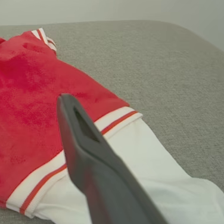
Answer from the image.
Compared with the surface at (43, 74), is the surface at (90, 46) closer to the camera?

no

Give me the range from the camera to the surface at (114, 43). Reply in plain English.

It's roughly 17 inches from the lens.

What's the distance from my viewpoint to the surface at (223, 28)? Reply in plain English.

The surface at (223, 28) sits about 33 inches away.

